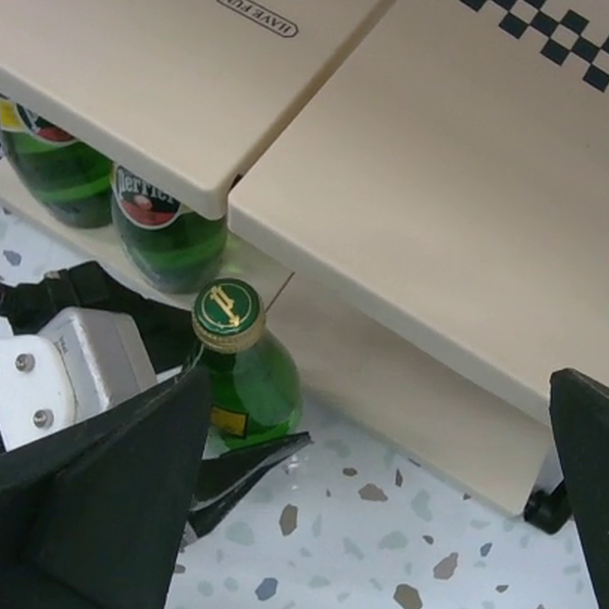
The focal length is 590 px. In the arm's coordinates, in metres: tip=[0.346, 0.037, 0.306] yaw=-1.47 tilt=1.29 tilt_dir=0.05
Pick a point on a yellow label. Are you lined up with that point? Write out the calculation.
Yellow label: at (230, 421)
Where the gripper would land if lowered vertically: (318, 499)
Gap right in the picture ≈ -0.050 m
Gap up in the picture ≈ 0.020 m
Picture right, in the arm's axes = (cos(yaw), sin(yaw)) = (cos(-1.47), sin(-1.47)) = (0.101, -0.995)
Picture up, in the arm's axes = (-sin(yaw), cos(yaw)) = (0.995, 0.101)
Move = gap right × picture right + gap up × picture up = -0.050 × (0.101, -0.995) + 0.020 × (0.995, 0.101) = (0.015, 0.052) m
New position = tip + move = (0.346, 0.037) + (0.015, 0.052) = (0.361, 0.089) m
Distance to move = √(0.015² + 0.052²) = 0.054 m
Lined up (within 0.02 m)? 0.054 ≥ 0.02, so no
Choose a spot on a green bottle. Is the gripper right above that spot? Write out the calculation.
Green bottle: at (64, 172)
Where the gripper would land if lowered vertically: (318, 499)
Gap right in the picture ≈ -0.171 m
Gap up in the picture ≈ 0.181 m
Picture right, in the arm's axes = (cos(yaw), sin(yaw)) = (cos(-1.47), sin(-1.47)) = (0.101, -0.995)
Picture up, in the arm's axes = (-sin(yaw), cos(yaw)) = (0.995, 0.101)
Move = gap right × picture right + gap up × picture up = -0.171 × (0.101, -0.995) + 0.181 × (0.995, 0.101) = (0.163, 0.188) m
New position = tip + move = (0.346, 0.037) + (0.163, 0.188) = (0.509, 0.225) m
Distance to move = √(0.163² + 0.188²) = 0.249 m
Lined up (within 0.02 m)? 0.249 ≥ 0.02, so no
